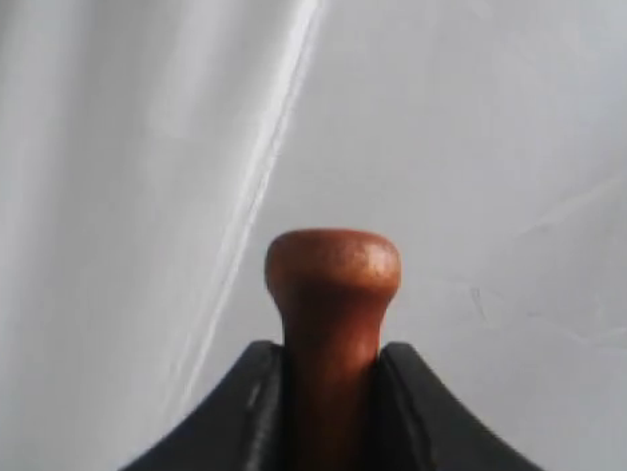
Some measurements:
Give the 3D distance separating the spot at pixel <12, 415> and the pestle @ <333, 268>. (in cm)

57.5

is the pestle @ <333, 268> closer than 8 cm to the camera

no

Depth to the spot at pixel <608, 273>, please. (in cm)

50.0

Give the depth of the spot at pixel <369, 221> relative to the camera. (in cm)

53.6

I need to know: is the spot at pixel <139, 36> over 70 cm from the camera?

no

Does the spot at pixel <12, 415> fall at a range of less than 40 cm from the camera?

no

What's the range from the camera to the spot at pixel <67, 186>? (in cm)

57.9

